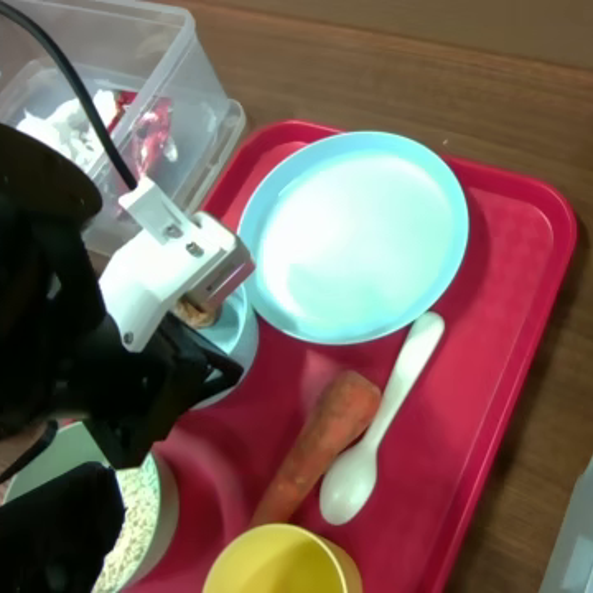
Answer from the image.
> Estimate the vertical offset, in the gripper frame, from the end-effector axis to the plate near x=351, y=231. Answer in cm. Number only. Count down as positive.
6.1
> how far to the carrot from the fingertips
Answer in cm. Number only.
24.8
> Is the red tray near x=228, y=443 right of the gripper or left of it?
left
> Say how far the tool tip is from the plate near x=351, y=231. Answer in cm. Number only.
34.7
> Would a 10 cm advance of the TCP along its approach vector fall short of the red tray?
yes
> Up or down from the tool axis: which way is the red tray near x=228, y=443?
down
